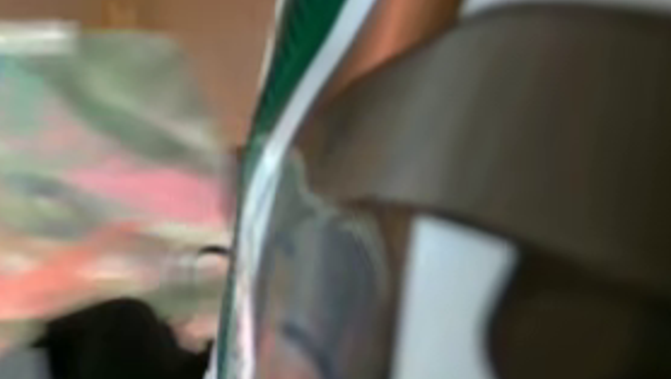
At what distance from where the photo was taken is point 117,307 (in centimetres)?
40.9

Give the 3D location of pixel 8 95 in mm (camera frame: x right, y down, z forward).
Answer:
(-385, -111, 898)

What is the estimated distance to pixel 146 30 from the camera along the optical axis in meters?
0.91

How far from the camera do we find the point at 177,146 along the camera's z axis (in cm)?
102.5

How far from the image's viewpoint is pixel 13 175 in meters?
0.96

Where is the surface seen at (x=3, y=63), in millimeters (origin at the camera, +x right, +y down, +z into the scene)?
(-379, -143, 872)

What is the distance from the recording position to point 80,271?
3.561 feet

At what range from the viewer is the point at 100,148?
98.5 centimetres

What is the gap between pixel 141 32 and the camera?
91.4 centimetres

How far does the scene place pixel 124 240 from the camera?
107.8 centimetres

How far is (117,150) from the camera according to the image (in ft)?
3.27
